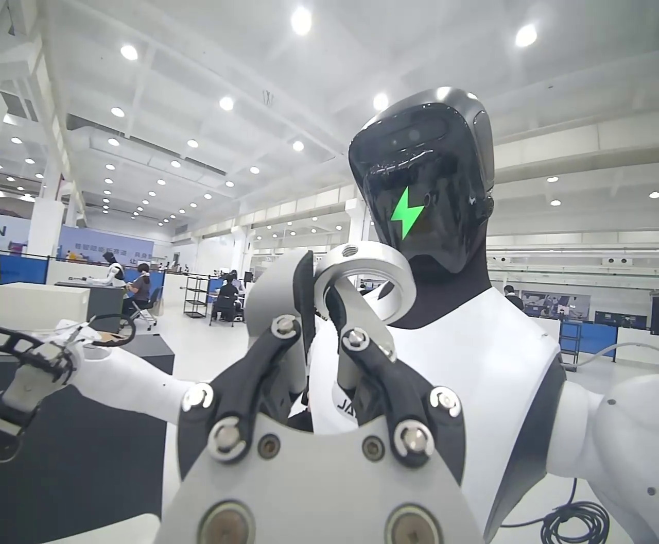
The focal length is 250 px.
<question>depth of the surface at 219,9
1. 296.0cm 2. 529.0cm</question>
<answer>1</answer>
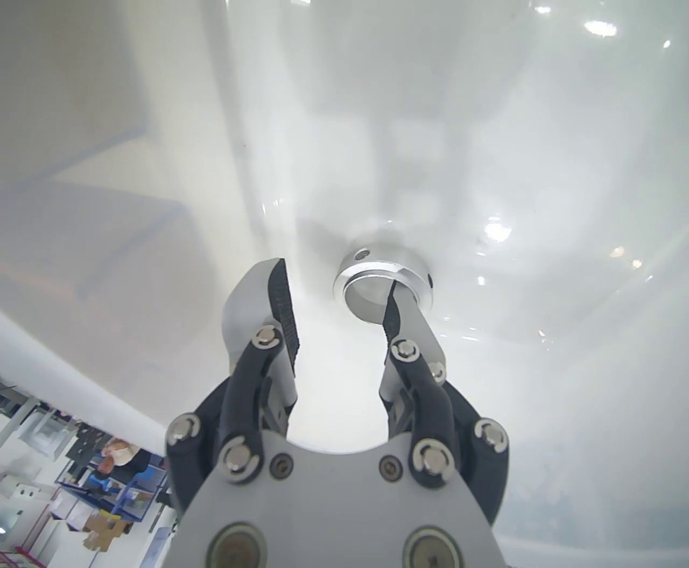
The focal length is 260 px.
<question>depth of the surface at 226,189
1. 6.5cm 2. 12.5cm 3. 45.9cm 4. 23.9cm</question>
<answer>2</answer>
